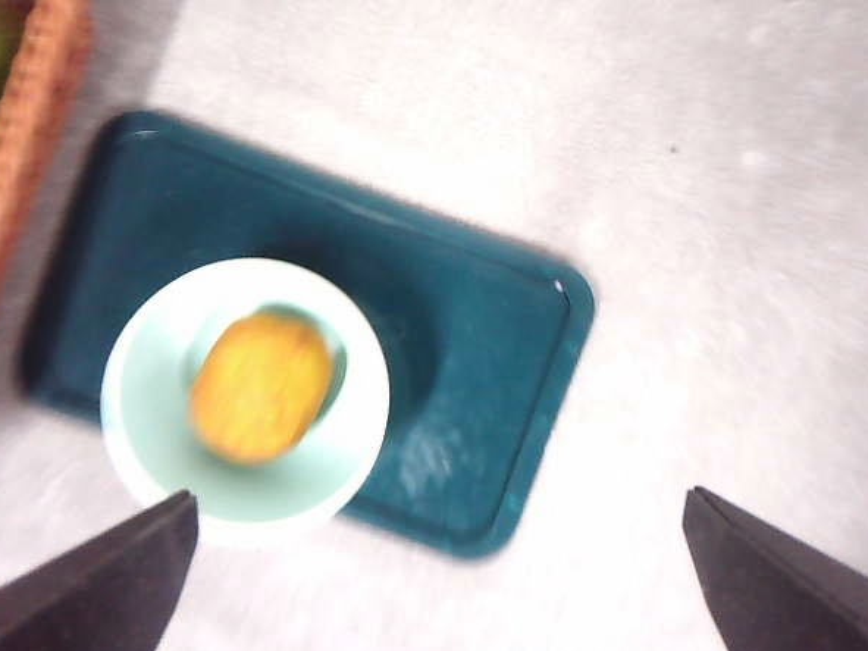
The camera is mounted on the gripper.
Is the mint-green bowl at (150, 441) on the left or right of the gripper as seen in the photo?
Left
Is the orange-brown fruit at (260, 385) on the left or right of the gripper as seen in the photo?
Left
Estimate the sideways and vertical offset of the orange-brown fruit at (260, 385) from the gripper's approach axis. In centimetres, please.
8.0 cm to the left; 4.9 cm down
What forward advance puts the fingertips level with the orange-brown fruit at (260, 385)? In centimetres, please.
~16.5 cm
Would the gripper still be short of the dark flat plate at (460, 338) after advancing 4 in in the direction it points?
Yes
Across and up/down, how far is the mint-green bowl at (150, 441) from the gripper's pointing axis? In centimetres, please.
13.1 cm to the left; 7.4 cm down
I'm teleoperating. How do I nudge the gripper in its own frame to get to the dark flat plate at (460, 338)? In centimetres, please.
1.0 cm to the right; 4.5 cm down; 21.4 cm forward
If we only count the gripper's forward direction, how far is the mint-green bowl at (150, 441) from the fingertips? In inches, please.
~6.3 in
